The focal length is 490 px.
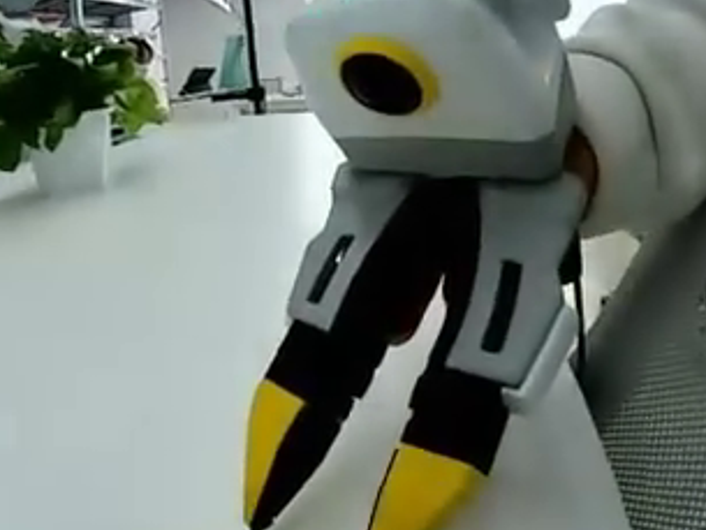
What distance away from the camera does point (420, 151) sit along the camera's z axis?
0.147 meters

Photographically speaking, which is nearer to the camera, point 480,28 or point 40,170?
point 480,28

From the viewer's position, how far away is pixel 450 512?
0.378 ft

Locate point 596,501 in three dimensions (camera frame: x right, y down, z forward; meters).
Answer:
(0.102, 0.087, 0.163)

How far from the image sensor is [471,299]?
0.442 feet

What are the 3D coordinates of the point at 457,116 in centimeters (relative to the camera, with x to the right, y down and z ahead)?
(2.9, -4.0, 12.6)

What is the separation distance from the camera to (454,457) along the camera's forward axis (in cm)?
11.9

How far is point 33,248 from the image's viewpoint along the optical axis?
439mm

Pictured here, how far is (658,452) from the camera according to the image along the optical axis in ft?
0.611

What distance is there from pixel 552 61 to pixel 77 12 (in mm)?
3884

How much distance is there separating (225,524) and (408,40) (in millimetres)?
163

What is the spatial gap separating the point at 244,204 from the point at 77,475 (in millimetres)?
411

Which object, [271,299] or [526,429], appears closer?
[526,429]

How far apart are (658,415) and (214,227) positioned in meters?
0.407

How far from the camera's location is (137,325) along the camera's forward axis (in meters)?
0.285

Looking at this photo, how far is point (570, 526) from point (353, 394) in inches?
3.90

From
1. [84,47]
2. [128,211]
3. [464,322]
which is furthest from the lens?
[84,47]

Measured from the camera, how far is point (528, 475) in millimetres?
178

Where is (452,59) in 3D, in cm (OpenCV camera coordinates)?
(2.6, -5.1, 11.3)

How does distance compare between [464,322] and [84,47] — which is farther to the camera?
[84,47]

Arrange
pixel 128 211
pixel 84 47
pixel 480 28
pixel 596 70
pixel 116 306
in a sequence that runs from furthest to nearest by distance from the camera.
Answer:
1. pixel 84 47
2. pixel 128 211
3. pixel 116 306
4. pixel 596 70
5. pixel 480 28

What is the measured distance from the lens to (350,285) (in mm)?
159

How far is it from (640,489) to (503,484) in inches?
3.06
